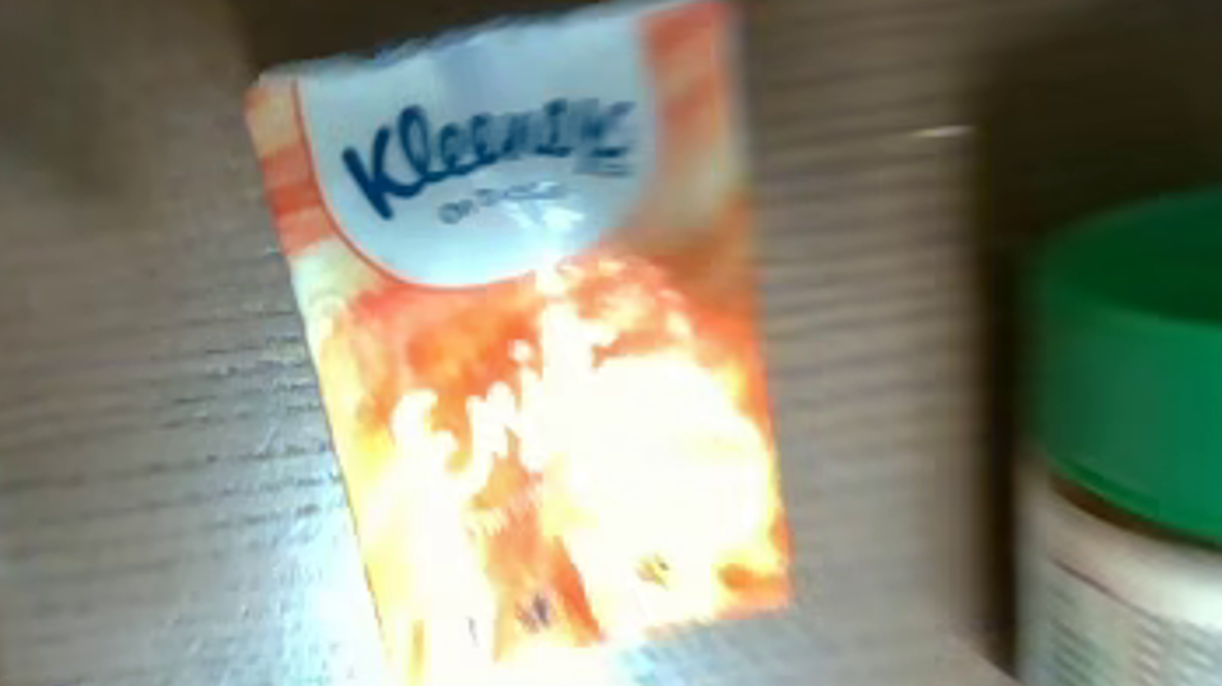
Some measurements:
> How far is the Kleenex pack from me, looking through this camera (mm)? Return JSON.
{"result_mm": 116}
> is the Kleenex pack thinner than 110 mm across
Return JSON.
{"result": true}
